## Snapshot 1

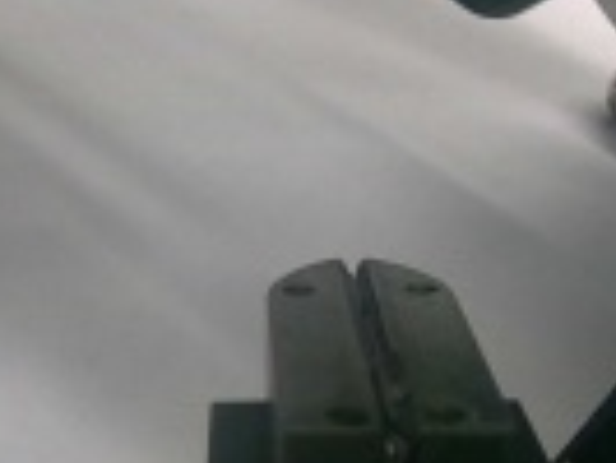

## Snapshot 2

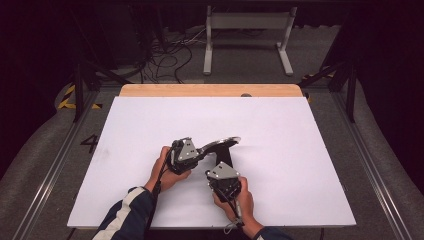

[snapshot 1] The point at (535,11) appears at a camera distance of 19 cm.
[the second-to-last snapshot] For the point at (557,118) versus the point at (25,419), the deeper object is the point at (557,118).
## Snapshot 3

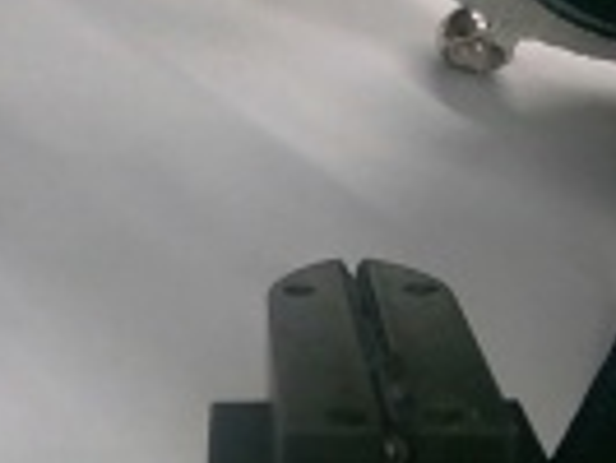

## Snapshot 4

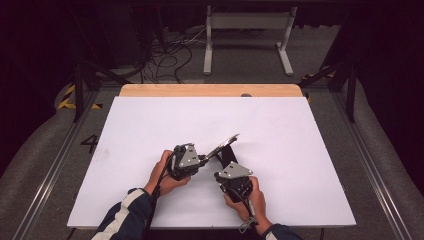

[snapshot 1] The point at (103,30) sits 17 cm from the camera.
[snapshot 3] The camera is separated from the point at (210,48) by 17 cm.
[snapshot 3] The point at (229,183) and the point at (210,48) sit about 3 cm from each other.
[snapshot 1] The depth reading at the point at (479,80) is 18 cm.
